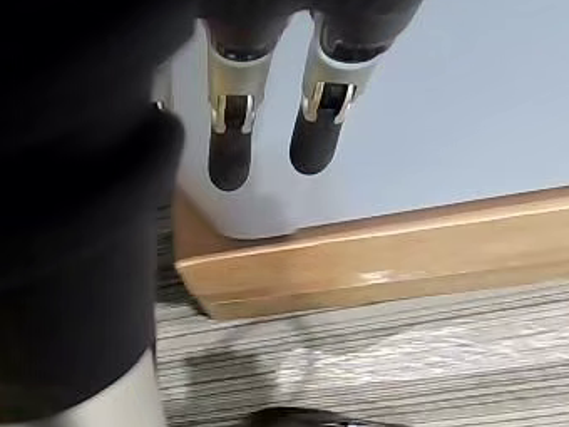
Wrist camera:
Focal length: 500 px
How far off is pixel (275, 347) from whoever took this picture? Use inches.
22.9 inches
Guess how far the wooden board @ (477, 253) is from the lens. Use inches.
19.8 inches
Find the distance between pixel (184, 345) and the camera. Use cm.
59.0 centimeters
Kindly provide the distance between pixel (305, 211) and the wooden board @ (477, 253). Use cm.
20.5 centimeters
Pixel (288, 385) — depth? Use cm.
56.1 centimeters
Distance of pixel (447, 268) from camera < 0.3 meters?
No
